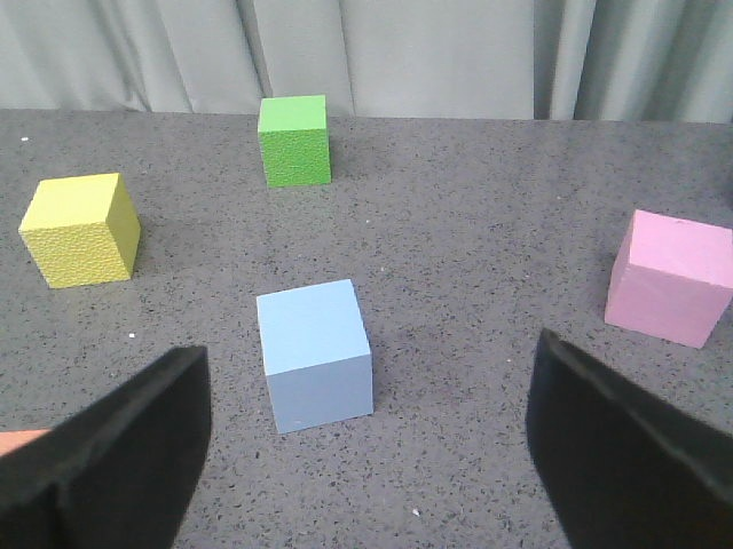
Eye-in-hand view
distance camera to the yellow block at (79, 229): 16.0 inches
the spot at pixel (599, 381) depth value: 3.5 inches
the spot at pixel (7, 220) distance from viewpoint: 20.0 inches
